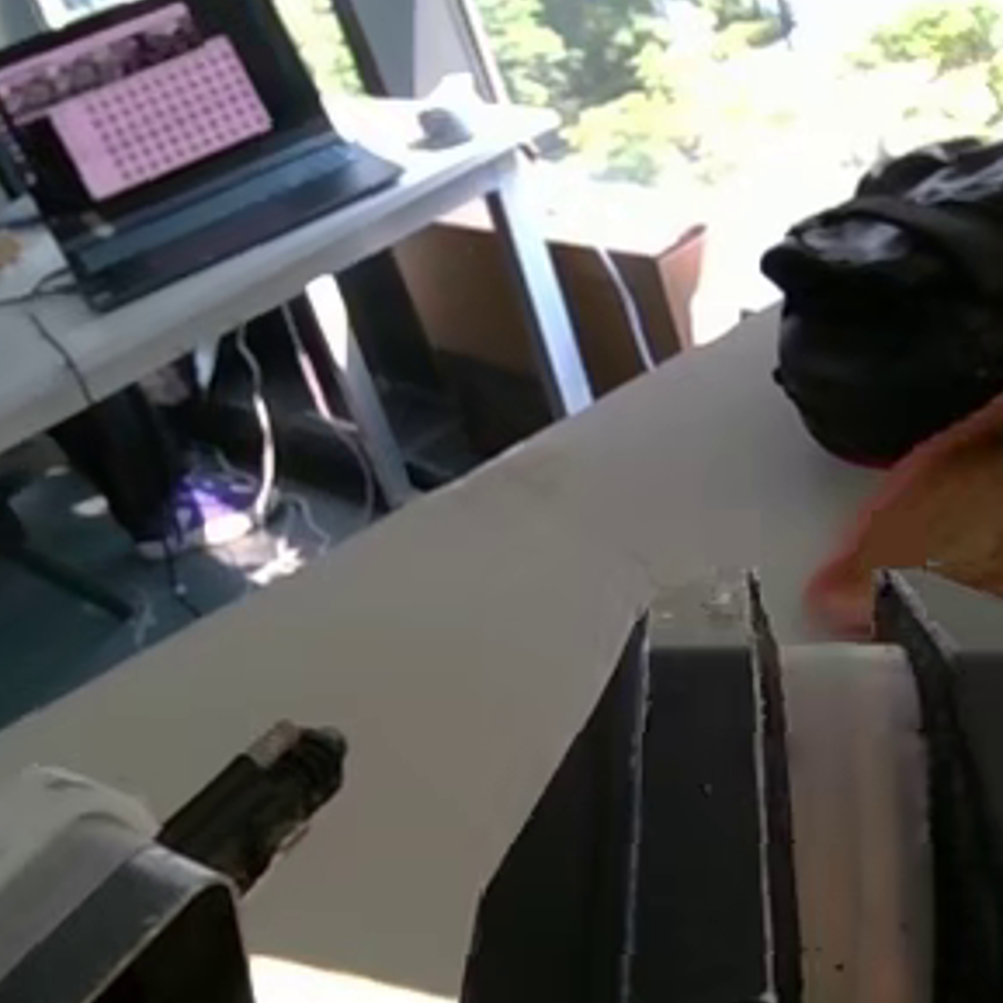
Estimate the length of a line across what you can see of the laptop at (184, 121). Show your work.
True size ~ 33.4 cm
Edges: (27, 191), (304, 69)
Apparent size = sqrt((304 - 27)**2 + (191 - 69)**2) = 303 px
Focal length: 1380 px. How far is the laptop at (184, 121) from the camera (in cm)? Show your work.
Distance from the camera = focal length * true size / apparent size = 1380 * 33.4 / 303 = 152.1 cm
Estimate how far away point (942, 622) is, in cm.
8.7
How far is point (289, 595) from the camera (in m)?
0.665
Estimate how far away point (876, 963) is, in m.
0.073
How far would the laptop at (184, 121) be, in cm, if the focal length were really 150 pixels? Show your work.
Distance from the camera = focal length * true size / apparent size = 150 * 33.4 / 303 = 16.5 cm
